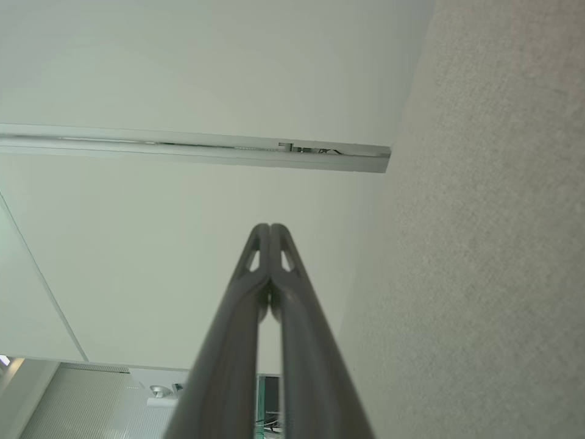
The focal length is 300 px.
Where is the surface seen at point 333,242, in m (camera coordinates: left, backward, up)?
(-0.113, -0.861, -0.064)

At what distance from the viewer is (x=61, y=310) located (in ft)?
3.470

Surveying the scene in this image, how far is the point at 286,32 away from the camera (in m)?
0.571

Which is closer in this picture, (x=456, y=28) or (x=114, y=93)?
(x=456, y=28)

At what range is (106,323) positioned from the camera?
3.621 feet

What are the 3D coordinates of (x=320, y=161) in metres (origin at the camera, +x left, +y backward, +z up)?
(-0.066, -0.724, 0.141)

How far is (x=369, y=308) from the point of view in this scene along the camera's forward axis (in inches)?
16.59

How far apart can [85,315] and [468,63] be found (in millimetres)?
1343

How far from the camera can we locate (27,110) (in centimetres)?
64.6

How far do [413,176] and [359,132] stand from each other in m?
0.405

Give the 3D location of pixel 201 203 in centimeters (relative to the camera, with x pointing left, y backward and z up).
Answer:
(24.6, -79.0, 4.3)

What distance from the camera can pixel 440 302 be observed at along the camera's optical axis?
9.85 inches

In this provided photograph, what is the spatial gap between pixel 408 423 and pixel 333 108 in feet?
1.881

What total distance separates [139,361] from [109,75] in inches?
45.41

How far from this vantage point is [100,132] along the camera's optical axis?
67.7 cm

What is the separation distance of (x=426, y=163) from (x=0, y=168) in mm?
1007

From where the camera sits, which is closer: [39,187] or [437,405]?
[437,405]

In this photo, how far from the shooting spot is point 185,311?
1050 millimetres

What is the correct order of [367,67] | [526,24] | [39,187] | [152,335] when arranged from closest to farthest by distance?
1. [526,24]
2. [367,67]
3. [39,187]
4. [152,335]

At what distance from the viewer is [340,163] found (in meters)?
0.728

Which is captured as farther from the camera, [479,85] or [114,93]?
[114,93]

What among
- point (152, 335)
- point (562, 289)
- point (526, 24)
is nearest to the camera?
point (562, 289)

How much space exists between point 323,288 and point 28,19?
98.7cm
